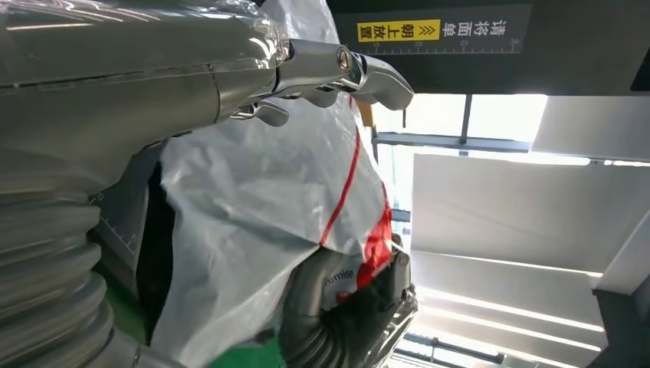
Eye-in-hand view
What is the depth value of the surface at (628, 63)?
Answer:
0.292 m.
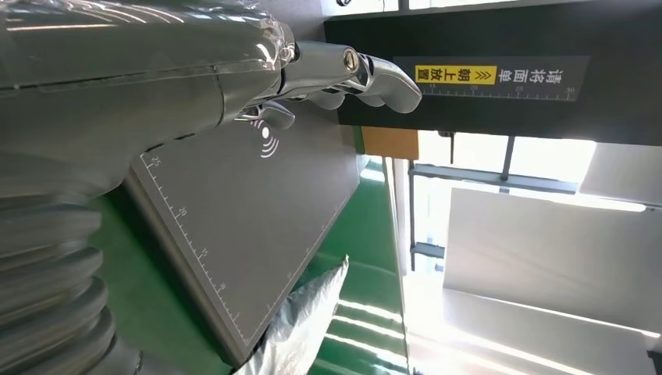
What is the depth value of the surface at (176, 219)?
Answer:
0.254 m.
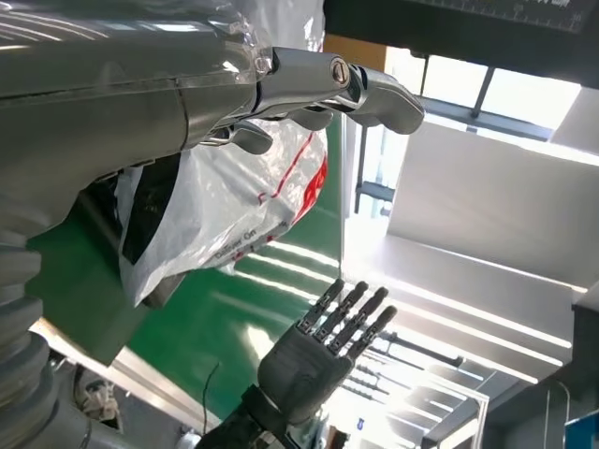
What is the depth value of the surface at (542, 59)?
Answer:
0.345 m.
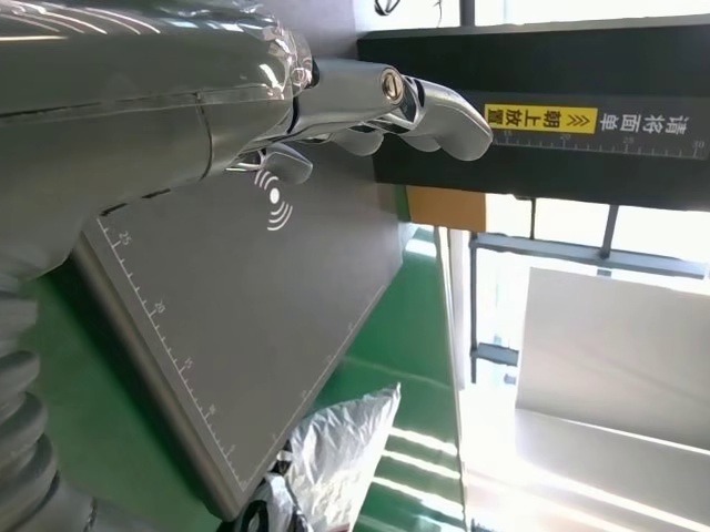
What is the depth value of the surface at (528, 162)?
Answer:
0.395 m.
